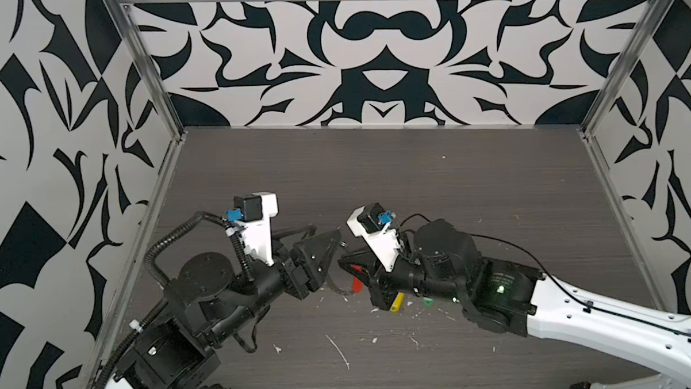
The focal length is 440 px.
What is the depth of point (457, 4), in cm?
99.9
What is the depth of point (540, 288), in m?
0.517
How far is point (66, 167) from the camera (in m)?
0.830
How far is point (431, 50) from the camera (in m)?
1.093
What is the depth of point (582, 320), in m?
0.479
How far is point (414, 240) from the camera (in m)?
0.535
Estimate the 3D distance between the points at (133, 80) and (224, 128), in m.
0.270
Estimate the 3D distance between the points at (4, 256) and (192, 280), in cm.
42.1
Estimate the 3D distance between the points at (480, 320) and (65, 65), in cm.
85.7
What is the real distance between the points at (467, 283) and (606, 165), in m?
0.887
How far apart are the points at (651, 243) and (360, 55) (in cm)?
83.0
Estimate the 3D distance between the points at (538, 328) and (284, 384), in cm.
51.2
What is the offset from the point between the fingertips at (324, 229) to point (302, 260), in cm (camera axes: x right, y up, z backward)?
-2.4, -3.3, 6.3
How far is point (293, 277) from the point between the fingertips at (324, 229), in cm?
10.6
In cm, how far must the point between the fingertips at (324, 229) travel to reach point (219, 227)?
16.0
